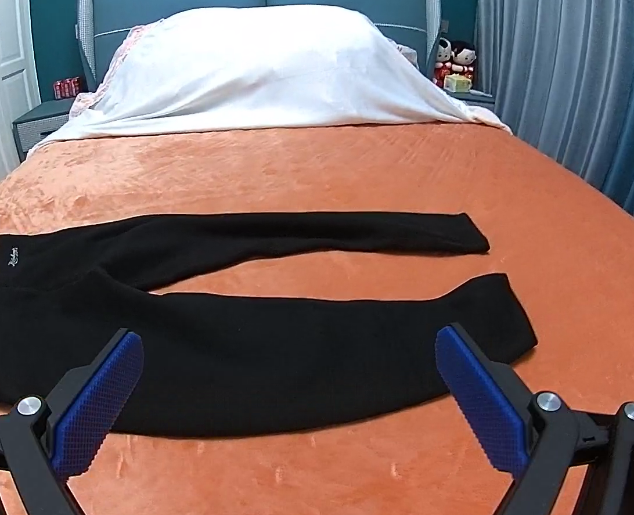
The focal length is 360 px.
* **distance from camera to the point at (328, 487):** 0.270 m
* **dist the point at (100, 325) to the point at (41, 277):** 0.164 m
* **closest to lens, the point at (51, 202) or the point at (117, 369):** The point at (117, 369)
* **deeper object, the point at (460, 35) vs the point at (100, 325):** The point at (460, 35)
